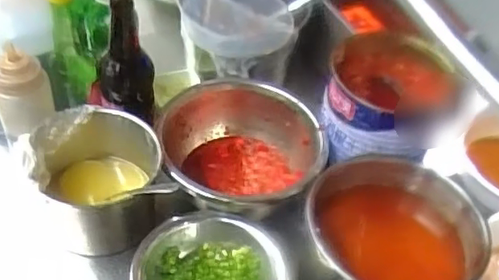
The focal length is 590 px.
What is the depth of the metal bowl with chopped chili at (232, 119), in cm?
76.0
